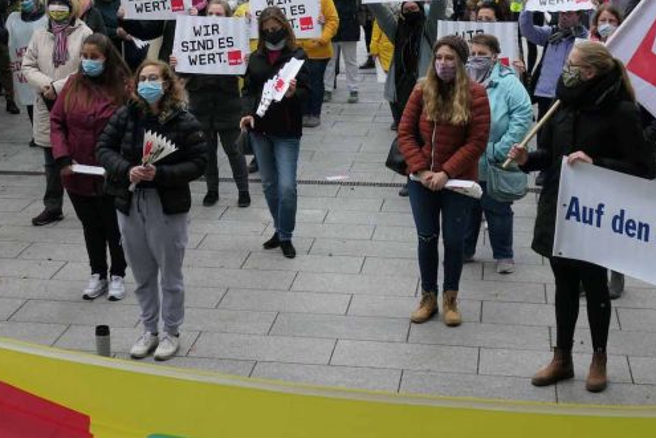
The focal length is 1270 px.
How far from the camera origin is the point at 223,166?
1239 centimetres

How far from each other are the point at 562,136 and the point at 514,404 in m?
3.25

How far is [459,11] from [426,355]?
783cm

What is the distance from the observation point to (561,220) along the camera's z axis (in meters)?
6.58

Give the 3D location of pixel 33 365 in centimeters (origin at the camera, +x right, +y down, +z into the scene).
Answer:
(-93, 46, 397)

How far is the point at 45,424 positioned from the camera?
400 cm

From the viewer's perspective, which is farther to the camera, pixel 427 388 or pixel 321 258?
pixel 321 258

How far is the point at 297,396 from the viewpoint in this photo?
151 inches

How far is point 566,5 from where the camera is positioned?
461 inches

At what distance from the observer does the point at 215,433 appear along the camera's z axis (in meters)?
3.89

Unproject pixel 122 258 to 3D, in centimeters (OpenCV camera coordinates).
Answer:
(-141, 27, 864)

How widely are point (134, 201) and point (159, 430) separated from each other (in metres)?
3.46

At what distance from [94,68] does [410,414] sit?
16.2 ft

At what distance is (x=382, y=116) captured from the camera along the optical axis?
1460 cm

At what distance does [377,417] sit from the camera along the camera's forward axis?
3811mm

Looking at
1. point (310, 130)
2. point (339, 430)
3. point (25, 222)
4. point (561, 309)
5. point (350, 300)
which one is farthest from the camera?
point (310, 130)

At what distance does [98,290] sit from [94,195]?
75 centimetres

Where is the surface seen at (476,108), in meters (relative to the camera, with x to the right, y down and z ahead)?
(0.89, -0.67, 7.72)

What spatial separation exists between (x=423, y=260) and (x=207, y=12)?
3980 mm

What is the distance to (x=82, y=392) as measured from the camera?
3963 mm

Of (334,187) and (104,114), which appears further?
(334,187)

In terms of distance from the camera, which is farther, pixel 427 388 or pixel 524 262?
pixel 524 262

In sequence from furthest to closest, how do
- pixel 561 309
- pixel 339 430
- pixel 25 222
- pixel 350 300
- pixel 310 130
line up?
pixel 310 130
pixel 25 222
pixel 350 300
pixel 561 309
pixel 339 430
